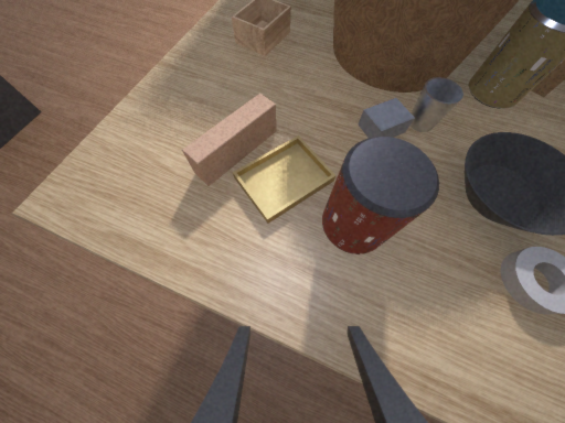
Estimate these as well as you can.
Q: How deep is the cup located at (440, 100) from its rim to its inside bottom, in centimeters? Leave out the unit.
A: 5.1
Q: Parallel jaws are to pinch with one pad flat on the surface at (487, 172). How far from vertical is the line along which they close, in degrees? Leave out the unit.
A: 0
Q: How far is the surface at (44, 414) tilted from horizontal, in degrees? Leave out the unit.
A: 0
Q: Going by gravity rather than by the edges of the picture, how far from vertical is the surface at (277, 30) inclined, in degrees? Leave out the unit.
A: 0
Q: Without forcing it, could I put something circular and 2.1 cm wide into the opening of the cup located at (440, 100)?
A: yes
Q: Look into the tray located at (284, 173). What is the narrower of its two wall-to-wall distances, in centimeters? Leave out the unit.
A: 6.8
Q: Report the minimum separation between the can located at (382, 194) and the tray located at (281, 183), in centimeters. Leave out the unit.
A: 2.0
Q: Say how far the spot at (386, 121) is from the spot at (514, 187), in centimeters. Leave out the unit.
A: 17.4
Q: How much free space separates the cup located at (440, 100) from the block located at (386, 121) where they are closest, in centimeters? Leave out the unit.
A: 1.1
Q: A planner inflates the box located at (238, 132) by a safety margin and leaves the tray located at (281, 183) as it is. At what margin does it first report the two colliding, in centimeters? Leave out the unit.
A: 1.3
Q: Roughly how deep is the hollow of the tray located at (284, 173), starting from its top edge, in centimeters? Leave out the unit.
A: 1.0
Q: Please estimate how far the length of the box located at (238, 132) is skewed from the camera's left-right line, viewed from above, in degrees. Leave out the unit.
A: 47
